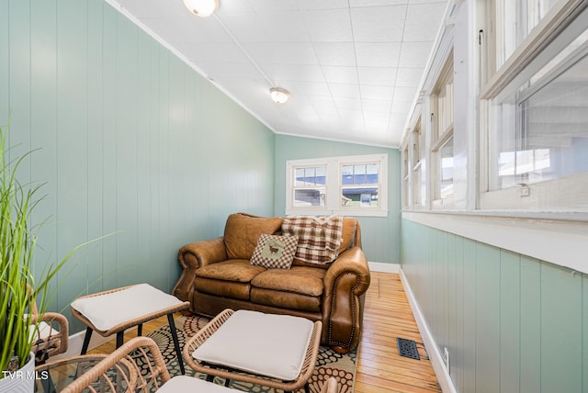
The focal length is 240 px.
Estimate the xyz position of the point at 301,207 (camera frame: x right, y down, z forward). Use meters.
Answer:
(0.15, 0.23, 4.79)

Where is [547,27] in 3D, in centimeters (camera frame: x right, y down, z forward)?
(66, -44, 63)

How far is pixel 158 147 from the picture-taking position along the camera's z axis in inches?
93.7

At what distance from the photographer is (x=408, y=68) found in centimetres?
194

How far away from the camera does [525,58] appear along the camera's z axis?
76cm

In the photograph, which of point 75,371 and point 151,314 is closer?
point 75,371

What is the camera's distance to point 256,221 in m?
2.87

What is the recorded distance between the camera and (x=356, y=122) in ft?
11.0

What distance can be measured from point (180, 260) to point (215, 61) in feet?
6.97

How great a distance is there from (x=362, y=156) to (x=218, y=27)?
3.09 meters

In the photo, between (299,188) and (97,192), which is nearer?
(97,192)

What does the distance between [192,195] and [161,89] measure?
1.14m

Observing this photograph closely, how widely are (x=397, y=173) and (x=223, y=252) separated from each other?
3106 millimetres

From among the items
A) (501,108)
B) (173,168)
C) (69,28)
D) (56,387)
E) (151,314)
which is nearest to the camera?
(56,387)

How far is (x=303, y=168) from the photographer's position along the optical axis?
4.82 metres

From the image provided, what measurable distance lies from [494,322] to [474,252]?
0.93 ft

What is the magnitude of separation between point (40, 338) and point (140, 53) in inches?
88.0

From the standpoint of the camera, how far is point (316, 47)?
6.22ft

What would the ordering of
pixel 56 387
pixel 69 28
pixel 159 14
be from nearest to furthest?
pixel 56 387
pixel 69 28
pixel 159 14

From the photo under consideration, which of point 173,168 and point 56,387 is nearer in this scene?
point 56,387

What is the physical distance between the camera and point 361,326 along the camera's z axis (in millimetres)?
2074

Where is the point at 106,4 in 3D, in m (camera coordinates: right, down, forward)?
(-1.48, -1.52, 1.91)

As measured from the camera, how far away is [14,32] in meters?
1.42
